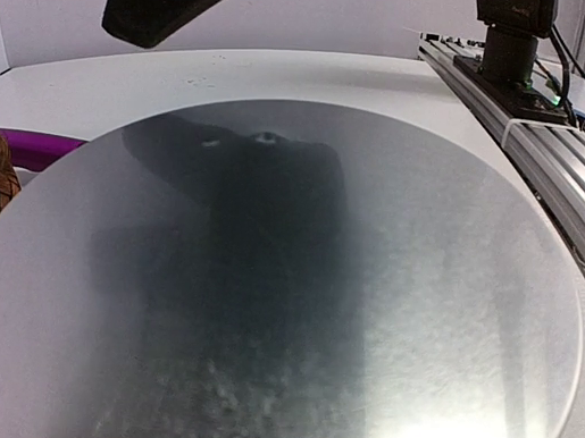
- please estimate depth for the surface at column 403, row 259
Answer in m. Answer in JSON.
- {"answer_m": 0.064}
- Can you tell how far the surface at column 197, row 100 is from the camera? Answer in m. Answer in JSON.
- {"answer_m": 0.347}
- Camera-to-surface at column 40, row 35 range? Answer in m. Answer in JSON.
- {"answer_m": 0.532}
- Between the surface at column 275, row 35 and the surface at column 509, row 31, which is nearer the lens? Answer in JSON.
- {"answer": "surface at column 509, row 31"}
